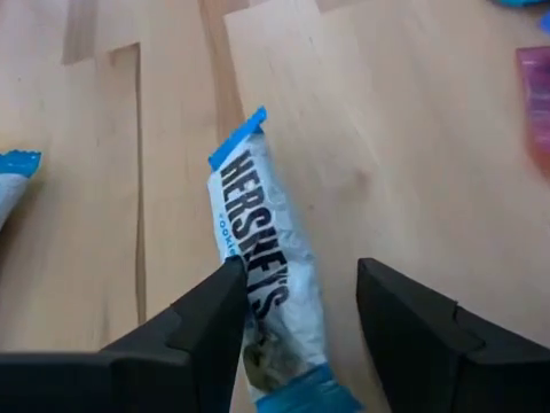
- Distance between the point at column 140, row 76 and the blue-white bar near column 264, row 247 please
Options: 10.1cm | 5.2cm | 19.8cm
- 10.1cm
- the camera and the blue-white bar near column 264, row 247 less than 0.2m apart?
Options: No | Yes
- Yes
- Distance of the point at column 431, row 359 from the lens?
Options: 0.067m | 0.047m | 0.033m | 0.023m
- 0.067m
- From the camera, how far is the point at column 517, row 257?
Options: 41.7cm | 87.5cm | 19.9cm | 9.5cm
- 9.5cm
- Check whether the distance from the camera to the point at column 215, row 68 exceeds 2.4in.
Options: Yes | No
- Yes
